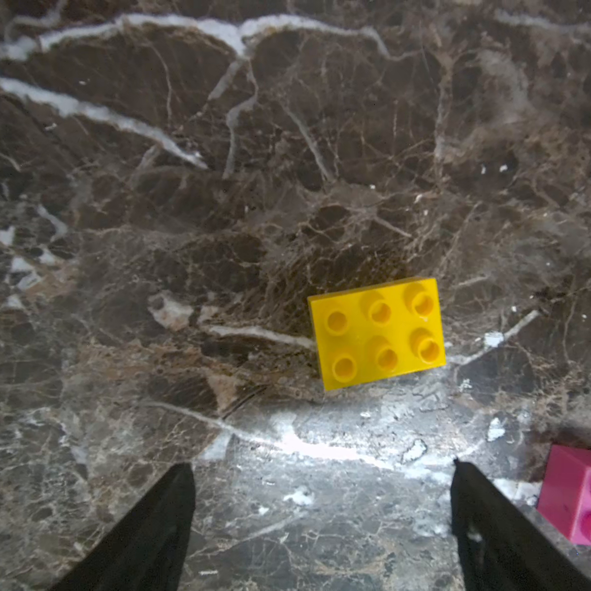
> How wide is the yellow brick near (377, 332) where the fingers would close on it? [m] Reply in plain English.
A gripper closing on the yellow brick near (377, 332) needs an opening of about 0.031 meters.
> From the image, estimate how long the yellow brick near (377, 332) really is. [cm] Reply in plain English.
The actual length of the yellow brick near (377, 332) is close to 4.7 centimeters.
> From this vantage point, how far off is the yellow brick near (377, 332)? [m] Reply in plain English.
The estimated depth of the yellow brick near (377, 332) from the camera is 0.121 meters.
